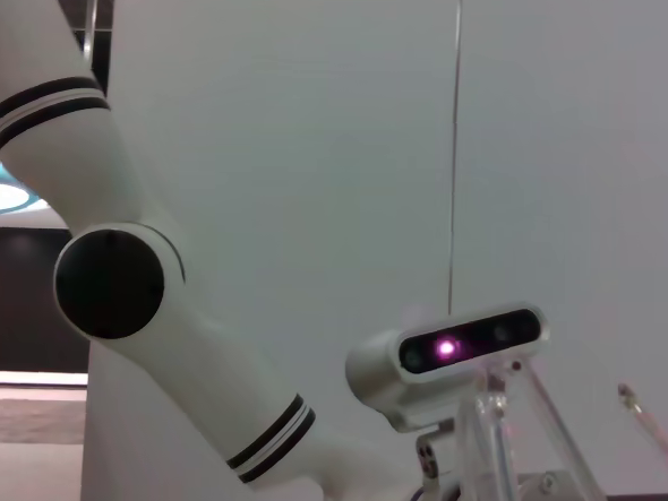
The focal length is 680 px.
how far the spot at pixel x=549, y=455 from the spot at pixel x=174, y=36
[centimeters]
About 58.4 cm apart.

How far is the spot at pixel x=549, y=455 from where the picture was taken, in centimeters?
The camera is 69.7 cm from the spot at pixel x=549, y=455.

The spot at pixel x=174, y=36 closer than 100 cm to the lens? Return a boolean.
true

